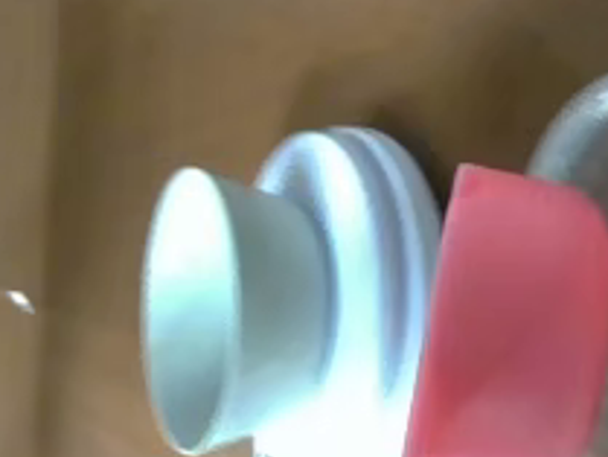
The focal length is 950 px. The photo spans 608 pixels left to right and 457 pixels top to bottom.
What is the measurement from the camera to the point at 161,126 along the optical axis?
77.6cm

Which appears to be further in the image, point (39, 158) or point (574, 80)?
point (39, 158)

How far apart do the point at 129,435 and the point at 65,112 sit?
18.04 inches

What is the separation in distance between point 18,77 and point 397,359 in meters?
0.92

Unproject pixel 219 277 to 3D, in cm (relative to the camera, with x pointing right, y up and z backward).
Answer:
(-3.9, -2.4, -46.6)

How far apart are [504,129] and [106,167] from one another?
0.64m

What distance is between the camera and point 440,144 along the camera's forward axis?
39.4cm

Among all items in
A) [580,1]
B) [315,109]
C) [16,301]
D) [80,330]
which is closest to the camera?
[580,1]

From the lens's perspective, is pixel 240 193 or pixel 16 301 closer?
pixel 240 193

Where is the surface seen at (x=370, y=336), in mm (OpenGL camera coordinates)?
(27, -41, -365)

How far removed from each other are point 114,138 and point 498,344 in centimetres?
82.7

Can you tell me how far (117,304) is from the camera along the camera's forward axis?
872 mm

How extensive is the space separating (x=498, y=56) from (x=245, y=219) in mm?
118

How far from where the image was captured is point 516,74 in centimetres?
34.9

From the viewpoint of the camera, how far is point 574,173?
0.691ft

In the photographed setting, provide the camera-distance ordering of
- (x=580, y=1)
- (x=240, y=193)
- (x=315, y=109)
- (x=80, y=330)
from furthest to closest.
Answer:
(x=80, y=330) > (x=315, y=109) > (x=240, y=193) > (x=580, y=1)

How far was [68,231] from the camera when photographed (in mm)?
1073

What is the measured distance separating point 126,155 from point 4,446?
47.8cm

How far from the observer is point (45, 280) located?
1.18 metres

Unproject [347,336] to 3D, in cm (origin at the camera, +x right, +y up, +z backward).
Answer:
(1.9, -4.3, -37.9)

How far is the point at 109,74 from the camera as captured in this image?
0.94 meters

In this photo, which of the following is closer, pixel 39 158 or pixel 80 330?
pixel 80 330

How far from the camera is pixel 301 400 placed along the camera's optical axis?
15.45 inches
